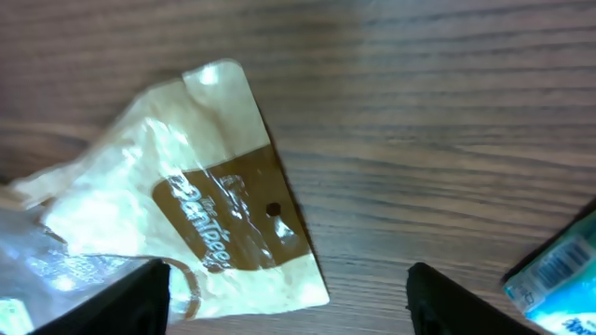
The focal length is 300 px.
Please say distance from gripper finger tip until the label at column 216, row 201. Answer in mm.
77 millimetres

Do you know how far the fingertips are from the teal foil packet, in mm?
149 millimetres

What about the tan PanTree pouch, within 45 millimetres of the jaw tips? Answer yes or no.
No

